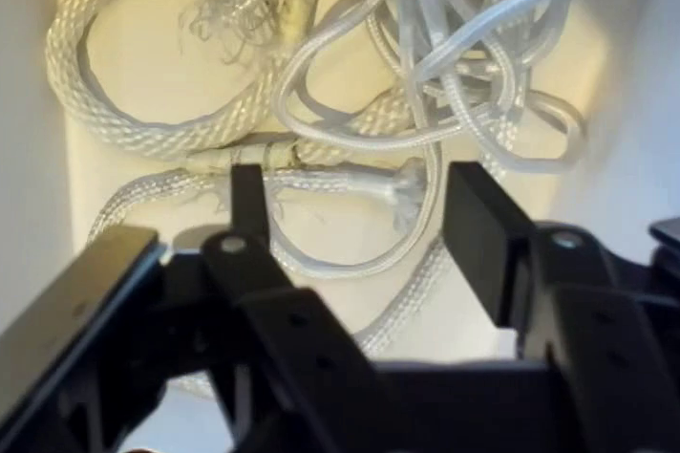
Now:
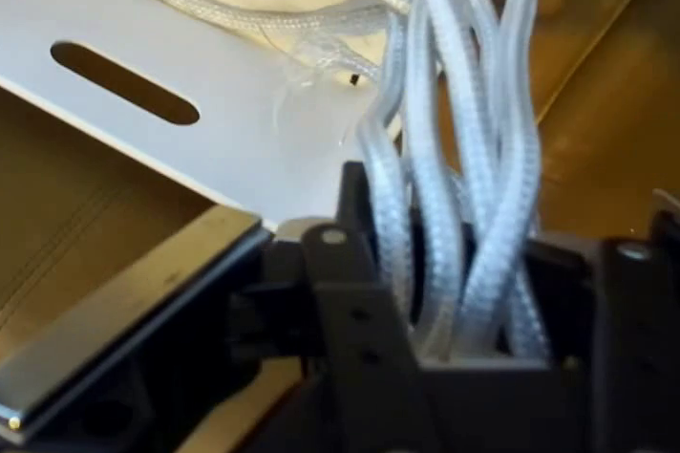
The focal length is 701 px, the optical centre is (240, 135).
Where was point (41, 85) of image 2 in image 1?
out of view
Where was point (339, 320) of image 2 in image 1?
on the gripper
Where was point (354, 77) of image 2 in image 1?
hidden
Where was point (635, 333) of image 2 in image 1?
on the gripper
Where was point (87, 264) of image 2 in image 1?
out of view
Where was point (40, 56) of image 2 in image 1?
out of view
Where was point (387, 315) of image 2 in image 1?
on the gripper
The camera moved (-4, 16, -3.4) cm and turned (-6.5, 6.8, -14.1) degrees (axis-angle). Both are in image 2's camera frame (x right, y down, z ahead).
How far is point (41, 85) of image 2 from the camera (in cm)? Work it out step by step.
Match in image 1: out of view, so can't triangulate
Depth ~ 38.8 cm
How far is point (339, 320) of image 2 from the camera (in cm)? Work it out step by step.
Match in image 1: it moves with the camera, so can't triangulate
Depth ~ 9.7 cm
